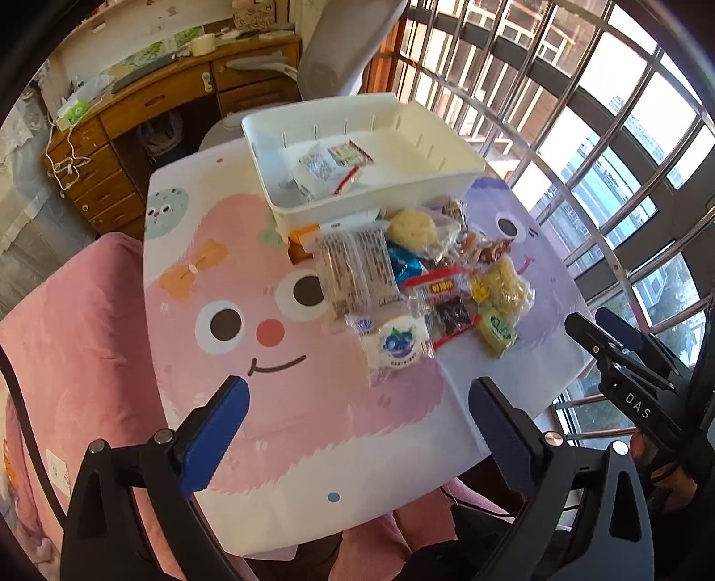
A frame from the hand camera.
* **larger camera distance the surface at (553, 418) or the surface at (504, 260):** the surface at (553, 418)
* **range the surface at (236, 375) to the surface at (418, 208):** 31.3 cm
* **the surface at (418, 208) depth value:** 35.3 cm
* **nearer to lens (the surface at (421, 335) / the surface at (393, 210)):** the surface at (421, 335)
